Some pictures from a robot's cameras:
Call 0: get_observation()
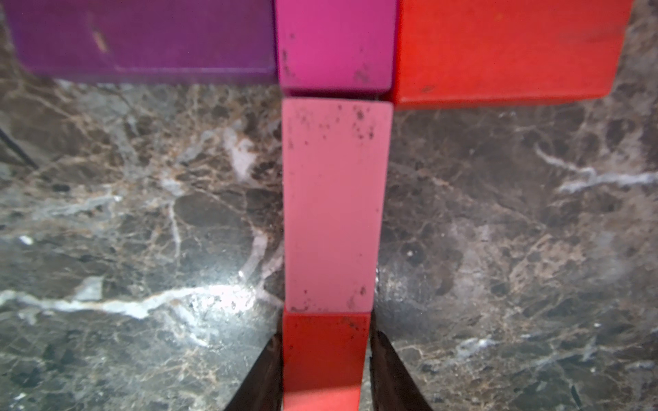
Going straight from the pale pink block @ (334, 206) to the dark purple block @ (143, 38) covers six centimetres.
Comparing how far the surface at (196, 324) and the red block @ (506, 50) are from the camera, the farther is the surface at (196, 324).
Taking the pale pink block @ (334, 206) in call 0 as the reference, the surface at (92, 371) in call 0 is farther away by three centimetres.
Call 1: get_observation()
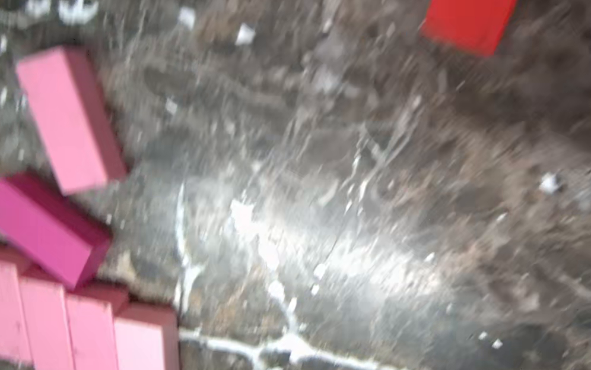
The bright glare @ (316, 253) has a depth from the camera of twenty-one centimetres.
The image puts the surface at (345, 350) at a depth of twenty-one centimetres.
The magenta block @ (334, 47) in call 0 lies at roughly six centimetres from the camera.
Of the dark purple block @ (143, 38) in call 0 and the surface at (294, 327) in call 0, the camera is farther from the surface at (294, 327) in call 0.
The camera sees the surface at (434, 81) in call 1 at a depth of seventeen centimetres.
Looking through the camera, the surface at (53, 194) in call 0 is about eight centimetres away.
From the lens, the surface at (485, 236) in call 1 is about eighteen centimetres away.
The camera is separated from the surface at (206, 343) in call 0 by ten centimetres.
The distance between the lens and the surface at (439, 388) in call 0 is eleven centimetres.
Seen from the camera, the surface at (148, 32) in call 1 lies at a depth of twenty centimetres.
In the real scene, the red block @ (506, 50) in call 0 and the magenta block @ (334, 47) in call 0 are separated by four centimetres, point to point.
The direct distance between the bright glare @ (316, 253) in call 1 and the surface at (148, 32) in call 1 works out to thirteen centimetres.
